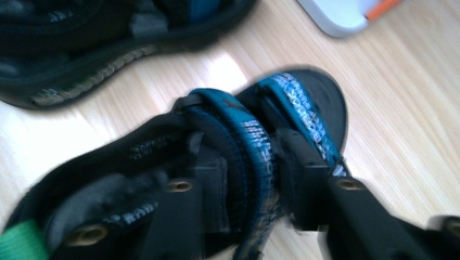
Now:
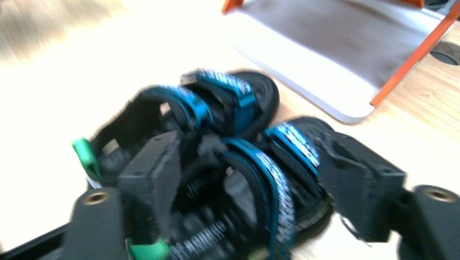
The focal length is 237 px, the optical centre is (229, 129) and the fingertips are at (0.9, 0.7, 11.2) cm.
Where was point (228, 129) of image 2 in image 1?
[179, 12]
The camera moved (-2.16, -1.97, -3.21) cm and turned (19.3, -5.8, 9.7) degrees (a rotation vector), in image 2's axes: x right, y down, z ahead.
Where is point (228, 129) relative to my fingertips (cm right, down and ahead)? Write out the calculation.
Same point in image 1: (179, 12)
Lens distortion: small
Corrected for the turn = (179, 12) rotated by (-19.3, 5.8, -9.7) degrees = (197, 108)
Parallax in x = 197 - 228 = -31 px
Pixels from centre = 197 - 229 = -32 px
Depth = (focal length · move right - pixels from centre · move ahead) / parallax = (237 · (-2.16) - (-32) · (-3.21)) / (-31) = (-511.92 - 102.72) / (-31) = -614.64 / (-31) = 19.8 cm
Right of the camera = (x - centre x) · depth / focal length = (228 - 229) · 19.8 / 237 = -0.1 cm
Down from the camera = (y - centre y) · depth / focal length = (129 - 129) · 19.8 / 237 = 0.0 cm
From the fingertips = (right, down, depth) - fingertips = (-0.1, 0.0, 19.8) - (0.9, 0.7, 11.2) = (-1.0, -0.7, 8.6) cm
Between the fingers? no
